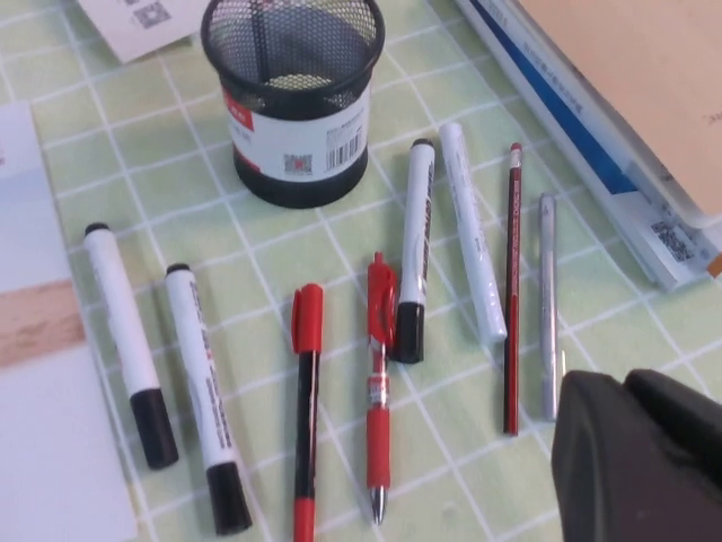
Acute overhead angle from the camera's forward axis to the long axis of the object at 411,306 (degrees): 1
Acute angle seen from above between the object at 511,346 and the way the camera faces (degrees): 3
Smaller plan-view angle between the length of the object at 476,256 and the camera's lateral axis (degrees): 83
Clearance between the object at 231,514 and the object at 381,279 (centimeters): 5.5
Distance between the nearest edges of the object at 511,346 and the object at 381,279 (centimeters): 5.8
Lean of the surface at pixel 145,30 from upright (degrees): 89
